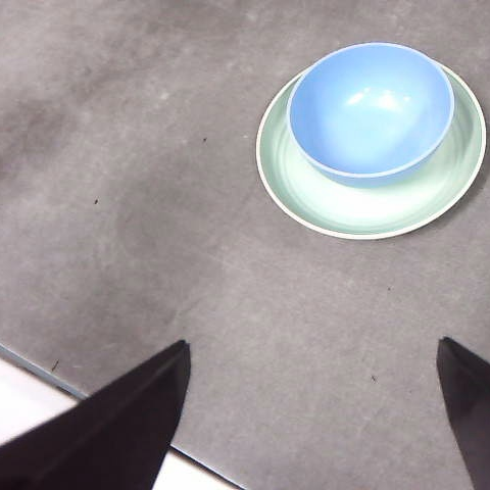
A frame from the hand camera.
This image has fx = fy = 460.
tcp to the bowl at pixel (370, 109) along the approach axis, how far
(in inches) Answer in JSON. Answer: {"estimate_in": 14.1}
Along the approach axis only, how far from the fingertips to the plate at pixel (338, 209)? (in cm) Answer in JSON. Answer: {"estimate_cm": 28.4}
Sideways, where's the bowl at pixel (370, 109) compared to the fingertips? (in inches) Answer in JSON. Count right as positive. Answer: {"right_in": 2.1}
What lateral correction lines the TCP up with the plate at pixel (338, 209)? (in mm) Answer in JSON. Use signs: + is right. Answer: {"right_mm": 22}
